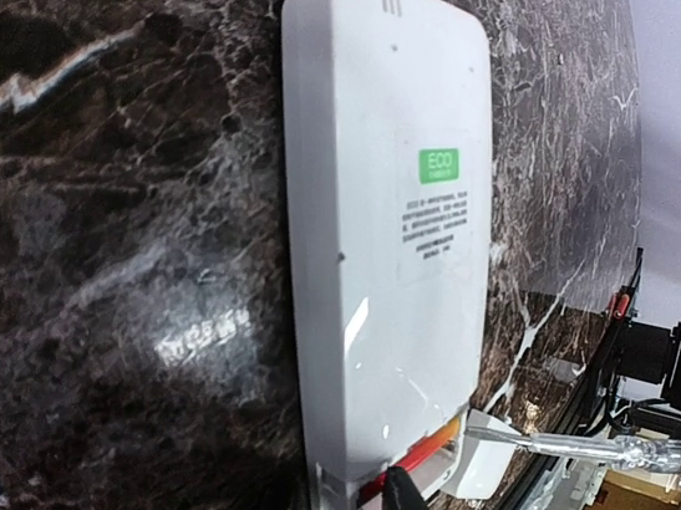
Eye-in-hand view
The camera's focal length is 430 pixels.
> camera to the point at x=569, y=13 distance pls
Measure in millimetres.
192 mm
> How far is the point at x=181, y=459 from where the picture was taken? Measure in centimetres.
7.2 cm
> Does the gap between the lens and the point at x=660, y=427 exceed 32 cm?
yes
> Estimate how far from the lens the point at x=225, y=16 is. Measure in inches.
2.6 in
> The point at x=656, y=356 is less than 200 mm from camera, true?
no
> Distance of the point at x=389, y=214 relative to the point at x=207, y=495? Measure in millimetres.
68 mm
